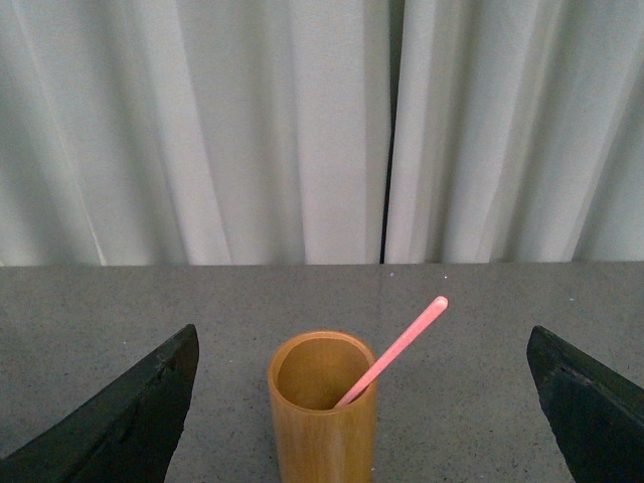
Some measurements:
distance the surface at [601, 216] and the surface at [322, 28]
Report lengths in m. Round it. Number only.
0.52

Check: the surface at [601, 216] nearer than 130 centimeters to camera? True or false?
true

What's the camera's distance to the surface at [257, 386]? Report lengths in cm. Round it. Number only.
44

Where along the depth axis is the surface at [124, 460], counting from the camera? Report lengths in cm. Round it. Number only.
7

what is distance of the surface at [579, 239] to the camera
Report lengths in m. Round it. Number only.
0.67

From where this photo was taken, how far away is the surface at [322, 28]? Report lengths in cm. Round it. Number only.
47

